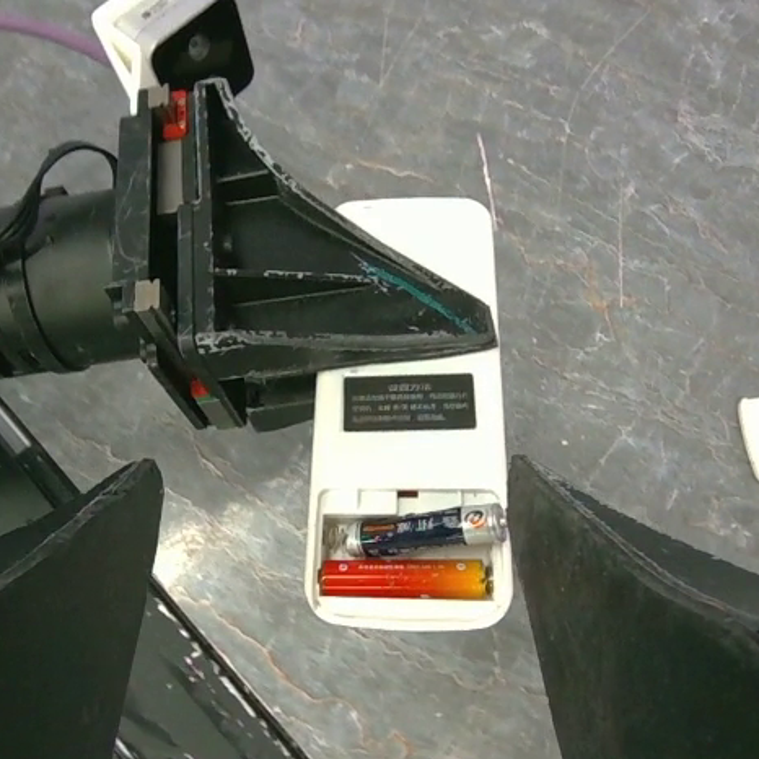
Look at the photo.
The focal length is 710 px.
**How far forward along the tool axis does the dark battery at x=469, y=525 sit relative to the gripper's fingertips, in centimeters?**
0.6

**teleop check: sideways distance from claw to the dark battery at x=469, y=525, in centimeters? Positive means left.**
-3.5

